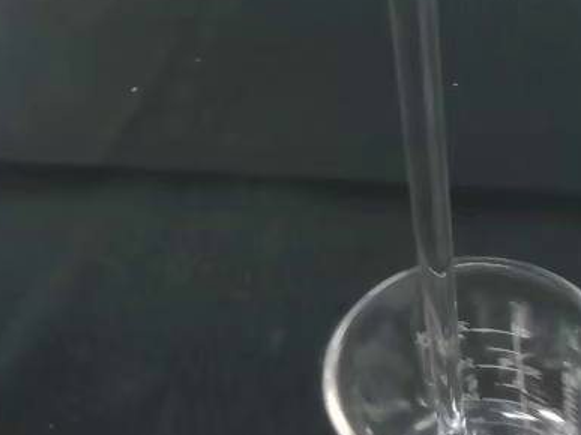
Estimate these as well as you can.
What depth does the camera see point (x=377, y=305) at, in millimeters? approx. 239 millimeters
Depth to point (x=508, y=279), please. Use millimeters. approx. 237 millimeters
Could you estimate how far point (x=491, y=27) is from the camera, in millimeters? approx. 470 millimeters
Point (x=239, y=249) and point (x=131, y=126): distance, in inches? approx. 4.8 inches
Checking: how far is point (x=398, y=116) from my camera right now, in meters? approx. 0.438 meters
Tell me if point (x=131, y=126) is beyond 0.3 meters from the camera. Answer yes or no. yes
